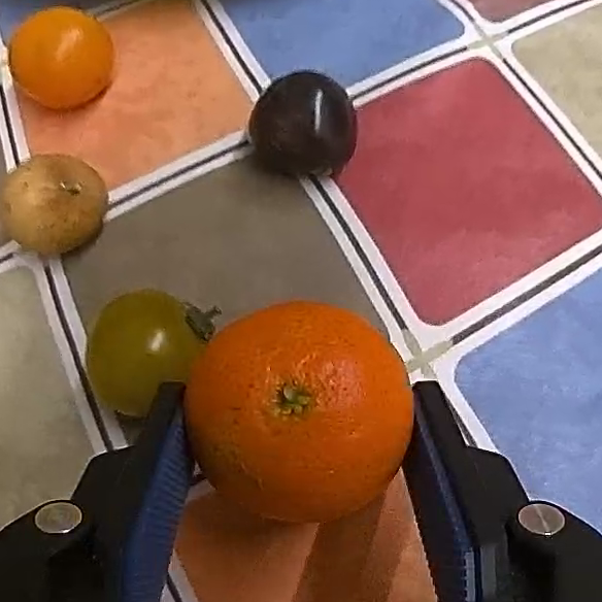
### Perspective aside, which is smaller, the dark fruit seen at (302, 124) or the orange seen at (297, 398)?
[A] the dark fruit [B] the orange
A

### Compared to the green tomato seen at (147, 337), is the orange seen at (297, 398) more to the left or to the right in this photo?
[A] left [B] right
B

### Compared to the dark fruit seen at (302, 124), is the green tomato seen at (147, 337) more to the left or to the right in this photo?
[A] right [B] left
B

### From the dark fruit seen at (302, 124), is the orange seen at (297, 398) down or up in the frame?
[A] down [B] up
A

### Down or up in the picture: which way must the green tomato seen at (147, 337) go to end up at the dark fruit seen at (302, 124)?
[A] up [B] down
A

### To be at the orange seen at (297, 398), must the dark fruit seen at (302, 124) go farther from the camera or closer to it?
[A] closer [B] farther
A

